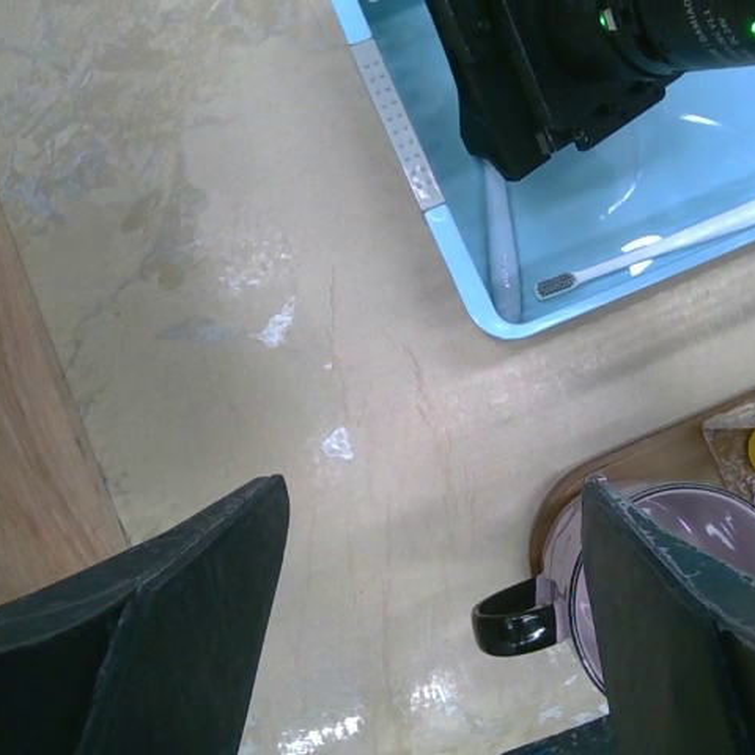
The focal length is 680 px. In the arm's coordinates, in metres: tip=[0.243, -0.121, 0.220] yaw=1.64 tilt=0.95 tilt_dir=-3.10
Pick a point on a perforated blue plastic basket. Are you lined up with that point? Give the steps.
Perforated blue plastic basket: pixel (691, 161)
Where the gripper would land, going straight down: (435, 473)
Offset right in the picture ≈ 0.140 m
Offset up in the picture ≈ 0.174 m
Picture right, in the arm's axes = (cos(yaw), sin(yaw)) = (cos(1.64), sin(1.64)) = (-0.069, 0.998)
Picture up, in the arm's axes = (-sin(yaw), cos(yaw)) = (-0.998, -0.069)
Move = offset right × picture right + offset up × picture up = 0.140 × (-0.069, 0.998) + 0.174 × (-0.998, -0.069) = (-0.183, 0.128) m
Goal = tip + move = (0.243, -0.121) + (-0.183, 0.128) = (0.060, 0.007) m
Distance to move = √((-0.183)² + 0.128²) = 0.223 m
Lined up (within 0.02 m)? 0.223 ≥ 0.02, so no
